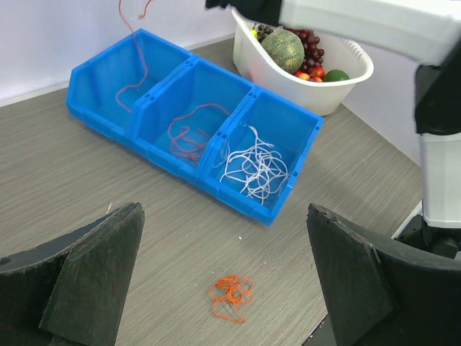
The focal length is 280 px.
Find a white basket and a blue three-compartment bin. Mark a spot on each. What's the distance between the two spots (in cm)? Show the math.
White basket: at (320, 97), depth ≈ 63.2 cm
Blue three-compartment bin: at (183, 82), depth ≈ 58.8 cm
Gap across the image ≈ 30.1 cm
Depth gap = 63.2 − 58.8 = 4.4 cm
Distance = √(gap across the image² + depth gap²) = √(30.1² + 4.4²) = 30.4 cm
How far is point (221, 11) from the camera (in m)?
0.831
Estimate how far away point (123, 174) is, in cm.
53.9
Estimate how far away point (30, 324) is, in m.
0.065
